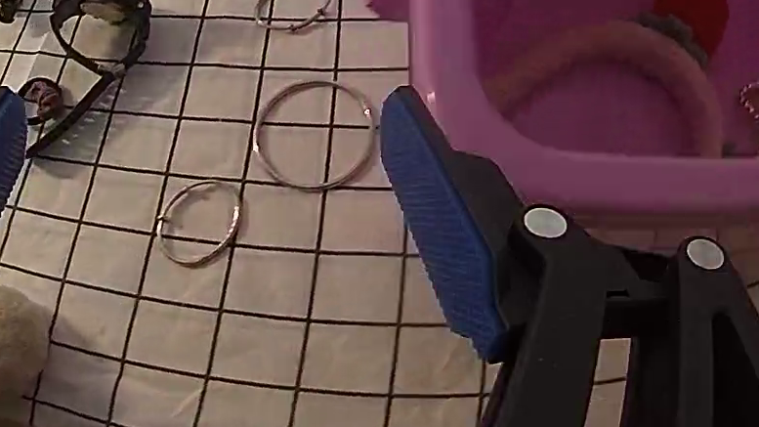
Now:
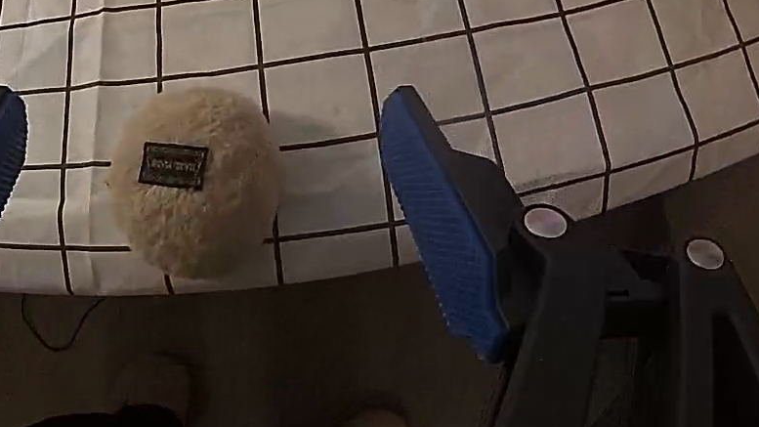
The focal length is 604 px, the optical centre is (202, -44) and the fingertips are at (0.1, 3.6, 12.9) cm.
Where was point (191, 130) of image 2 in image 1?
out of view
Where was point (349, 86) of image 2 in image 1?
[116, 318]
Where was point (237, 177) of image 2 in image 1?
out of view
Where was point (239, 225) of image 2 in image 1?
out of view
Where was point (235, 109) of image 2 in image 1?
[16, 313]
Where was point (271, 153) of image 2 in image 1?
[35, 348]
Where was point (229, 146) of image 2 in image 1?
out of view
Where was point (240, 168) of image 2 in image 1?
[1, 354]
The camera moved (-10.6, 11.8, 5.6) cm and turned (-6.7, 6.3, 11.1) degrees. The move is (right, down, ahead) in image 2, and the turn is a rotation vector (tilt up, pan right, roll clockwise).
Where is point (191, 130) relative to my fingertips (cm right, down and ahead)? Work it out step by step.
Same point in image 1: out of view, so can't triangulate
Depth ≈ 21.5 cm
Right of the camera ≈ -0.4 cm
Down from the camera ≈ 6.4 cm
From the fingertips = (right, down, depth) - fingertips = (-0.4, 6.4, 21.5) - (0.1, 3.6, 12.9) = (-0.5, 2.8, 8.6) cm
Between the fingers? no
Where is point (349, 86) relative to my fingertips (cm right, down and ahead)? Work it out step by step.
Same point in image 1: (116, 318)
Lens distortion: large, but it mostly cancels out here
Without the rotation = (116, 318) rotated by (6.7, -6.3, -11.1) degrees = (117, 248)
Disparity in x = 117 - 349 = -232 px
Pixels from centre = 117 - 202 = -85 px
Depth = (focal length · move right - pixels from centre · move ahead) / disparity = (604 · (-10.6) - (-85) · 5.6) / (-232) = (-6402.4 - (-476)) / (-232) = -5926.4 / (-232) = 25.5 cm
Right of the camera ≈ 6.4 cm
Down from the camera ≈ 5.7 cm
From the fingertips = (right, down, depth) - fingertips = (6.4, 5.7, 25.5) - (0.1, 3.6, 12.9) = (6.3, 2.1, 12.6) cm
Between the fingers? no
